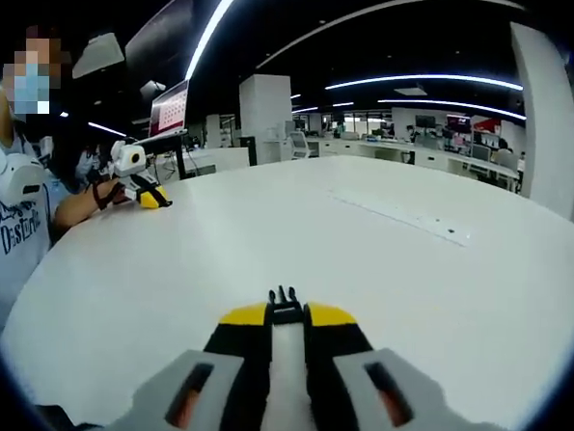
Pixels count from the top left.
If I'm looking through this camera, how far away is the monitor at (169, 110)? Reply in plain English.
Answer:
I'd say 73.0 cm.
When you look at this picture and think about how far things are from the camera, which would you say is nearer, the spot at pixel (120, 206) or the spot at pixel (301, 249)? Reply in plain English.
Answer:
The spot at pixel (301, 249), I think.
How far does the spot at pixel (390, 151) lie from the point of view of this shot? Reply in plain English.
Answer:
Looks like 268.6 cm.
